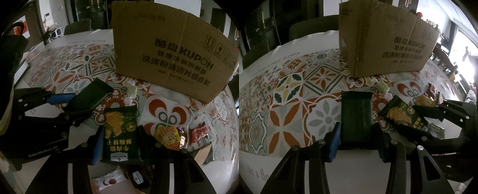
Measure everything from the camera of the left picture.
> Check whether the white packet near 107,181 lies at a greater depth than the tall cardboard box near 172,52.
No
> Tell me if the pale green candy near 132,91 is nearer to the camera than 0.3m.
Yes
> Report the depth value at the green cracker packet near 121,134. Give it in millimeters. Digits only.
109
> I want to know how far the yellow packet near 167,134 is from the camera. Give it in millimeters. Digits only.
107
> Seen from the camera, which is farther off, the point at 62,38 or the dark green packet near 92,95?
point at 62,38
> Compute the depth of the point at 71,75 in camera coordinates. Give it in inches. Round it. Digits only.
8
